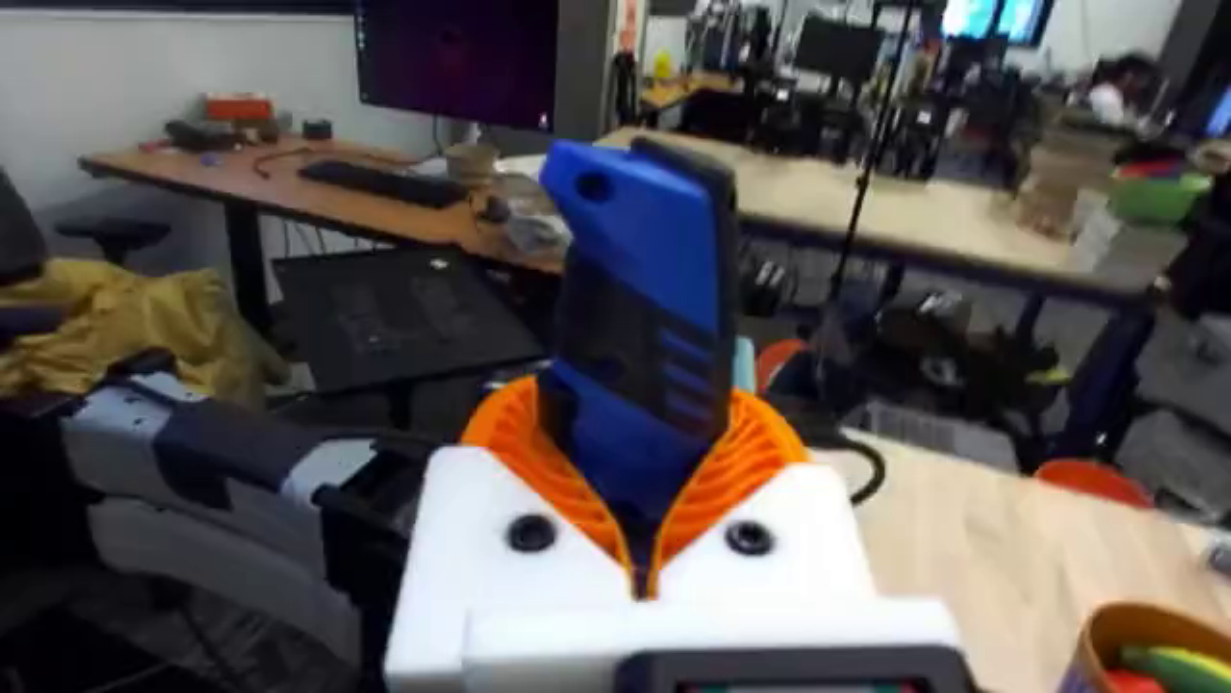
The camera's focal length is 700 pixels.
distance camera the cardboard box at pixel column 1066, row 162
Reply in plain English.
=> The z-distance from the camera to the cardboard box at pixel column 1066, row 162 is 87.3 inches.
